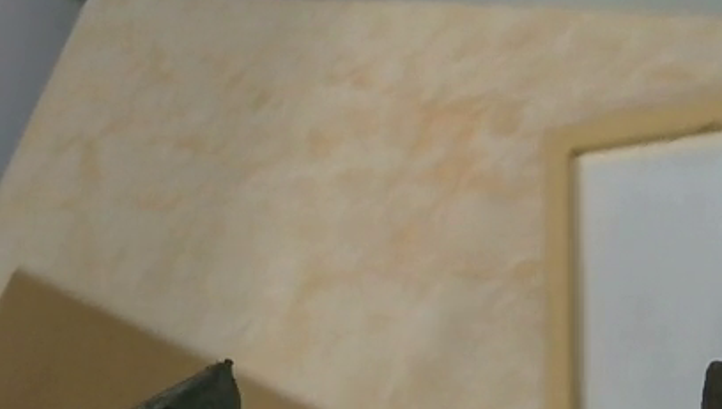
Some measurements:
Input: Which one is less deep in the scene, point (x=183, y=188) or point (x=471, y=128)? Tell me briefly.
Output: Point (x=471, y=128) is nearer the lens.
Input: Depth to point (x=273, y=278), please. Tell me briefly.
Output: 0.529 m or so.
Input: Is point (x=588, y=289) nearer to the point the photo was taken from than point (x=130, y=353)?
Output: Yep.
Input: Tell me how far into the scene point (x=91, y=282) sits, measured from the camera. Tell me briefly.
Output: About 0.625 m.
